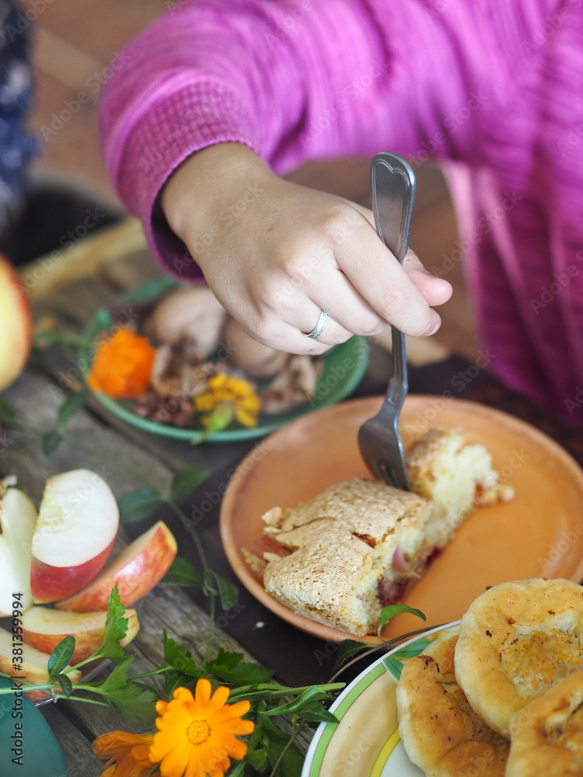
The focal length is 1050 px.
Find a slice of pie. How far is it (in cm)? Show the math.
Pixel: (374, 534)
Opposite edges: (274, 594), (490, 459)
Size in pixels = sqrt((490 - 274)^2 + (594 - 459)^2) = 255 px
Real size: about 12.0 cm
Depth = focal length * real size / size in pixels = 1050 * 12.0 / 255 = 49.4 cm
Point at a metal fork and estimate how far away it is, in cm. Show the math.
Pixel: (398, 242)
Opposite edges: (386, 480), (393, 154)
Size in pixels = sqrt((393 - 386)^2 + (480 - 154)^2) = 326 px
Real size: about 15.0 cm
Depth = focal length * real size / size in pixels = 1050 * 15.0 / 326 = 48.3 cm
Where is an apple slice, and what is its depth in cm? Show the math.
Pixel: (72, 534)
Opposite edges: (50, 600), (91, 471)
Size in pixels = sqrt((91 - 50)^2 + (600 - 471)^2) = 135 px
Real size: about 6.2 cm
Depth = focal length * real size / size in pixels = 1050 * 6.2 / 135 = 48.2 cm
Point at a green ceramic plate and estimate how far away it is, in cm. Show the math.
Pixel: (326, 388)
Opposite edges: (84, 332), (350, 393)
Size in pixels = sqrt((350 - 84)^2 + (393 - 332)^2) = 273 px
Real size: about 16.3 cm
Depth = focal length * real size / size in pixels = 1050 * 16.3 / 273 = 62.7 cm
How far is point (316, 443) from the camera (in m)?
0.571
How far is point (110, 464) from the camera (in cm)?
58.1
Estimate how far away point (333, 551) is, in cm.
47.1
